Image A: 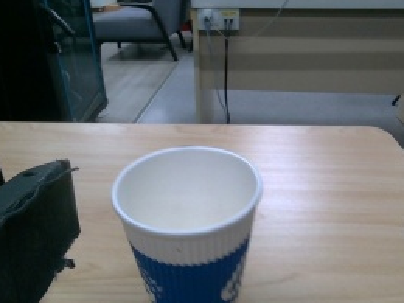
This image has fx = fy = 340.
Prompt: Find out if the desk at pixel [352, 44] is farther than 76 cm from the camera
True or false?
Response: True.

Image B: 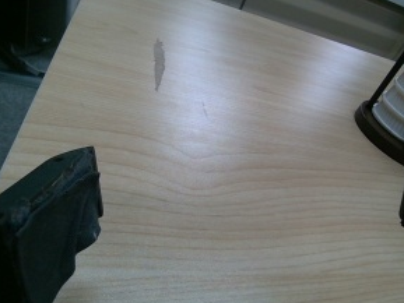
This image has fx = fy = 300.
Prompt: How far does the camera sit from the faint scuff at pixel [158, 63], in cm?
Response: Approximately 25.9 cm.

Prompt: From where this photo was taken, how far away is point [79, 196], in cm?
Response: Approximately 7.6 cm.

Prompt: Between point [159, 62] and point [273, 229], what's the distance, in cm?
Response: Approximately 17.2 cm.

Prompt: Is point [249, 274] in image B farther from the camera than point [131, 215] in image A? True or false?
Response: False.

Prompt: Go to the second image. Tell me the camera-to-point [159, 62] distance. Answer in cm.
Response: Approximately 26.1 cm.

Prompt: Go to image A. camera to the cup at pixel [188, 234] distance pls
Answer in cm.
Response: Approximately 15.0 cm.

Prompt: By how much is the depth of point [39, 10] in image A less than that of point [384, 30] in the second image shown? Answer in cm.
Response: 27.2 cm.

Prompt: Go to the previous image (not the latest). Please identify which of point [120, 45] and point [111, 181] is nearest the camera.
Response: Point [111, 181].

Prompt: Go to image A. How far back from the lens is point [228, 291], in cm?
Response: Approximately 19.0 cm.

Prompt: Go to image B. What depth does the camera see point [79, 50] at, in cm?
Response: Approximately 23.5 cm.

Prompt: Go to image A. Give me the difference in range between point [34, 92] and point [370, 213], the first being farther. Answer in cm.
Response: Approximately 114.0 cm.

